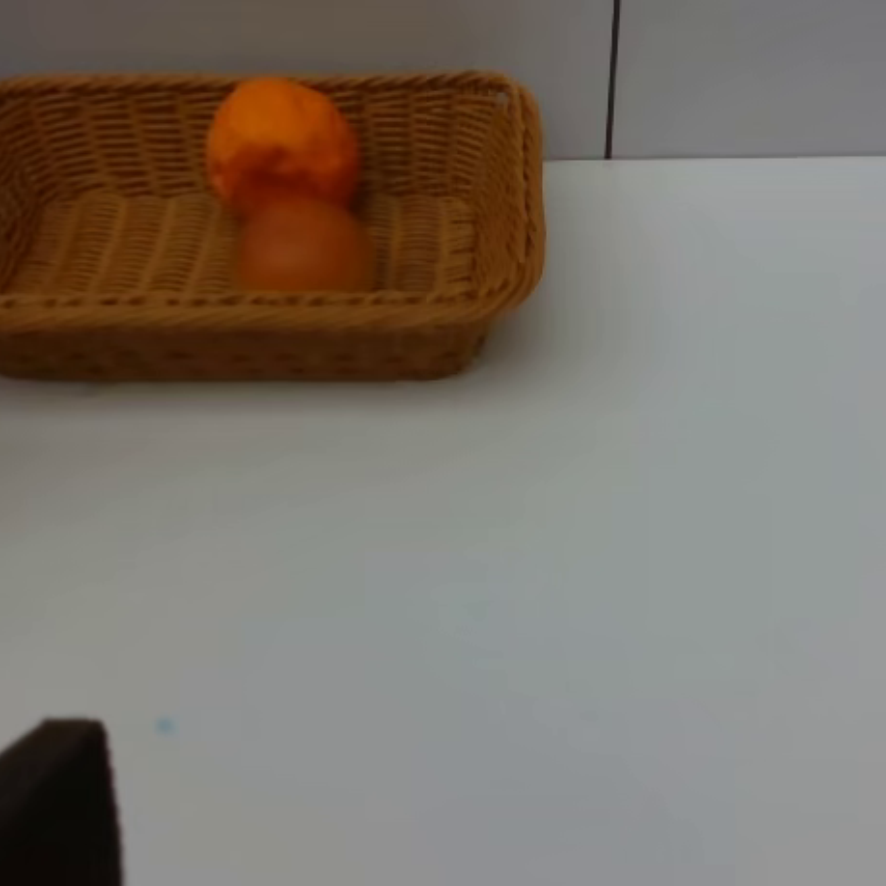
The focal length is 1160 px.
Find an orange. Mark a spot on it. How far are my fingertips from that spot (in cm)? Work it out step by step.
Where the fingertips would meet: pixel (530, 769), depth ≈ 12.0 cm
Orange: pixel (280, 139), depth ≈ 55.9 cm
Forward = object depth - fingertip depth = 55.9 - 12.0 = 43.9 cm
Right of the fingertips ≈ -10.3 cm
Down from the fingertips ≈ -18.9 cm
Distance = sqrt(forward^2 + right^2 + down^2) = sqrt(43.9^2 + (-10.3)^2 + (-18.9)^2) = 48.9 cm
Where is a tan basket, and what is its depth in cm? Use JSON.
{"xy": [56, 240], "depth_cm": 62.4}
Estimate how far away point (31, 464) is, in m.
0.52
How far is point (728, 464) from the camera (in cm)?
51.3
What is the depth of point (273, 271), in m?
0.53
